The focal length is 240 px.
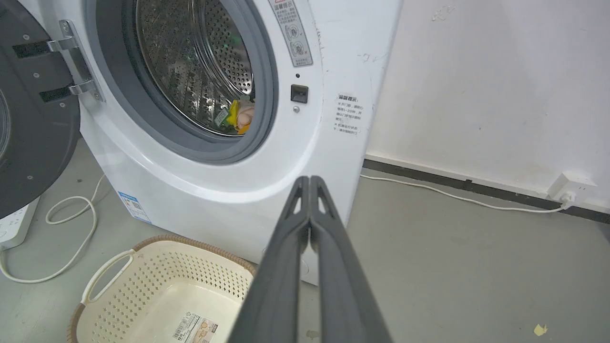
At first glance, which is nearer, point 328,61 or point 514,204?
point 328,61

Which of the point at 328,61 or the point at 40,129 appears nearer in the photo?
the point at 328,61

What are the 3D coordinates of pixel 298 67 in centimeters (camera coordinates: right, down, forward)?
(-0.6, -12.2, 28.1)

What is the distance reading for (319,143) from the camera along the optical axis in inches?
12.19

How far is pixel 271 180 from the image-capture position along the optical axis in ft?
1.339

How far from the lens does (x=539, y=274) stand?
1.974 feet

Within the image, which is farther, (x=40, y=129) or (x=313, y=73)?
(x=40, y=129)

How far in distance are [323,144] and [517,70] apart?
0.664 meters

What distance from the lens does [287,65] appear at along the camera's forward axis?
0.932 feet

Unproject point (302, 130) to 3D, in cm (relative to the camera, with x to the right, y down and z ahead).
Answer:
(-0.1, -5.4, 32.8)

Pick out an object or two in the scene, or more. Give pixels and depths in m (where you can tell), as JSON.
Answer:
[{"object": "white cable", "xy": [424, 186]}, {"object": "power strip", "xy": [17, 229]}, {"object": "label sticker", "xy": [198, 326], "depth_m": 0.492}, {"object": "socket", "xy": [569, 186]}]

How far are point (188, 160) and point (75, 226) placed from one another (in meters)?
0.551

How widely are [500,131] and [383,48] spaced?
70.6 centimetres

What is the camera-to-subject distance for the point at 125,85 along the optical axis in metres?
0.417

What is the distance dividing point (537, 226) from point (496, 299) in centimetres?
35.3

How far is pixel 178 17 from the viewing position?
48.8 cm

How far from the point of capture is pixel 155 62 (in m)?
0.478

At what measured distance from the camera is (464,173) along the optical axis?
804mm
